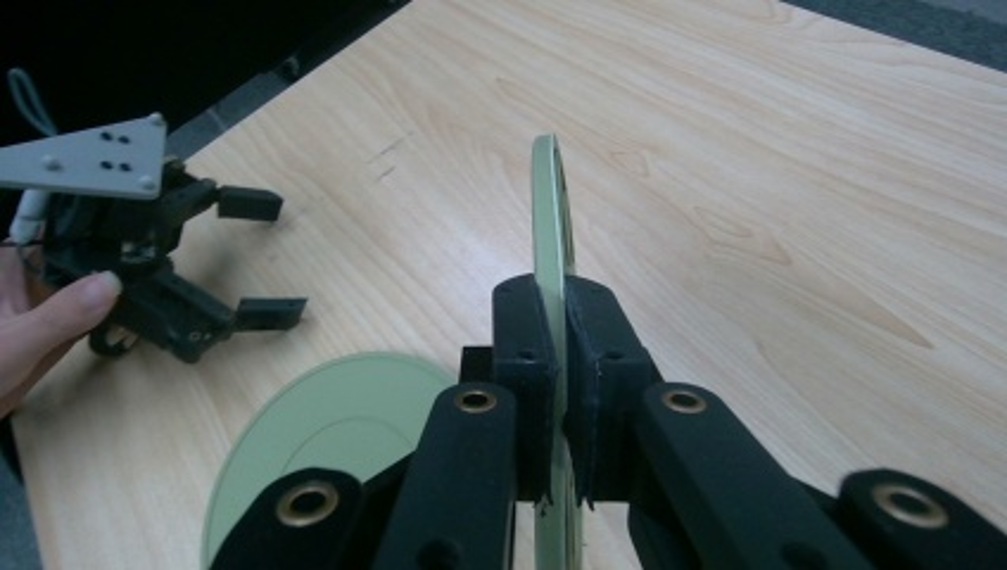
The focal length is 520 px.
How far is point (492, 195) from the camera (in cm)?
34.6
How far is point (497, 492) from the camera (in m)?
0.055
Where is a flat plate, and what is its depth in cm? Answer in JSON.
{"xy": [338, 433], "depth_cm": 27.3}
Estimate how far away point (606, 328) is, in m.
0.086
